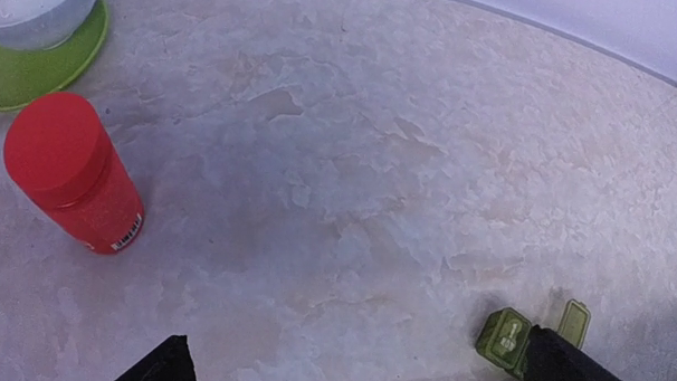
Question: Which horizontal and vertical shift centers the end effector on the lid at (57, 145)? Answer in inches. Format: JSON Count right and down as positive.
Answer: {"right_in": -5.1, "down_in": -1.3}

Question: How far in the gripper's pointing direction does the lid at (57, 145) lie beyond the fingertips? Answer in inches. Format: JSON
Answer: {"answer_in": 2.6}

